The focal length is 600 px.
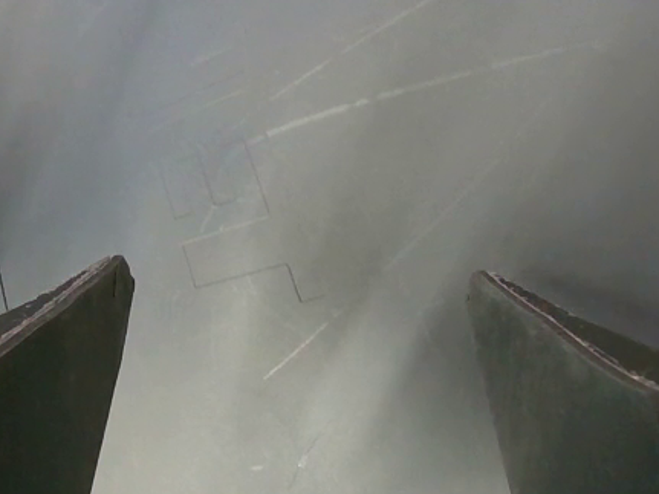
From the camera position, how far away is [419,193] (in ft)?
0.563

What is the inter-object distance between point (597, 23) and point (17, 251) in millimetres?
237

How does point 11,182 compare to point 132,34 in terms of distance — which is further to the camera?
point 11,182

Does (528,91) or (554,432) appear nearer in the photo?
(554,432)

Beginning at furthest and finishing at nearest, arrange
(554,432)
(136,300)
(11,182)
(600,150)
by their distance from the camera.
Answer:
(11,182)
(136,300)
(600,150)
(554,432)

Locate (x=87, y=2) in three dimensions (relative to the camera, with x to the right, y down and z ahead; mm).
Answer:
(-101, -102, 238)

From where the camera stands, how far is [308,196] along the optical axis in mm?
189

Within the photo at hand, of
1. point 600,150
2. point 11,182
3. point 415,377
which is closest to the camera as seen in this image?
point 600,150

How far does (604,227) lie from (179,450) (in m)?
0.154

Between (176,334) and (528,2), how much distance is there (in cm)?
15.4

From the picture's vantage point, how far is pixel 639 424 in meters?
0.076

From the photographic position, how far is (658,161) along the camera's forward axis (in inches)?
5.68

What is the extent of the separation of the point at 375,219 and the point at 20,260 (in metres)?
0.166

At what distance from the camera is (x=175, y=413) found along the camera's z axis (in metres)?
0.212

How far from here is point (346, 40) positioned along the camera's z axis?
18.3 centimetres

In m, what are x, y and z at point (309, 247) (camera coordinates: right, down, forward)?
(-0.006, 0.000, 0.188)

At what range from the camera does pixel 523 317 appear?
0.114 m

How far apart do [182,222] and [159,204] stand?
0.013 meters

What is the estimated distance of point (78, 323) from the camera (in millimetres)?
115

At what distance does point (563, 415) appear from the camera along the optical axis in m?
0.098

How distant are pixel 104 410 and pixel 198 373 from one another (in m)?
0.077

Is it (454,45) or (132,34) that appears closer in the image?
(454,45)

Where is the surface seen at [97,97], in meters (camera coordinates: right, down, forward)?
(-0.094, -0.061, 0.234)
